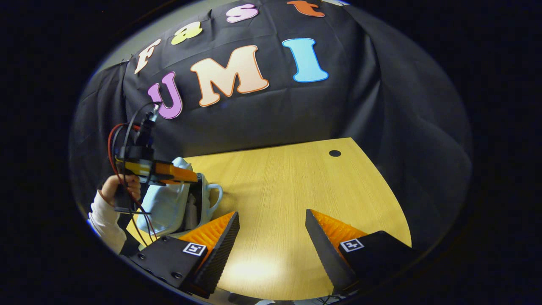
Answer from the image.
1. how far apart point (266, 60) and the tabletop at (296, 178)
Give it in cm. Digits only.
62.1
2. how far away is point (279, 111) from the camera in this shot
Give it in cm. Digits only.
63.3
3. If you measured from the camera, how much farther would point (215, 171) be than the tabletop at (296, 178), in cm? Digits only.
14.9
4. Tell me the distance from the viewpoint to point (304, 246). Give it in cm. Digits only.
26.8
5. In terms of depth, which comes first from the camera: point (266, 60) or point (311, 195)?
point (311, 195)
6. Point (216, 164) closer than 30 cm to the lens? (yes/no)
No.
